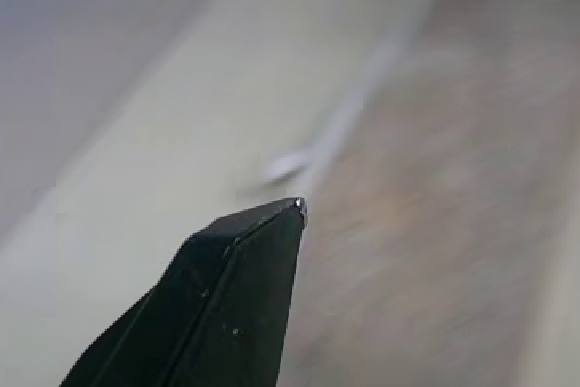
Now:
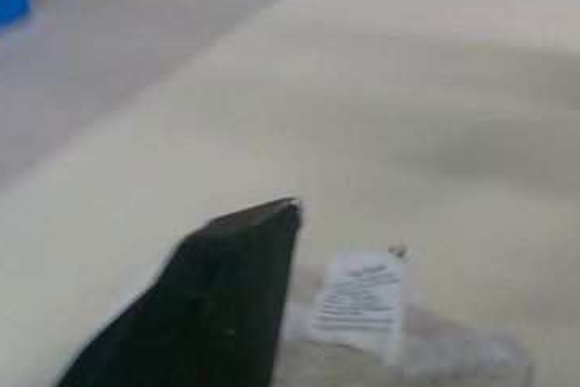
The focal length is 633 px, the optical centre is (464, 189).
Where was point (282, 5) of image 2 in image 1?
out of view
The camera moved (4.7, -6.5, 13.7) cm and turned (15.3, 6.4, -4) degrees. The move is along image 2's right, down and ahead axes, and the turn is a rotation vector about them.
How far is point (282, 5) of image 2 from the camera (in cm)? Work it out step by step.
Same point in image 1: out of view, so can't triangulate
Depth ≈ 48.3 cm
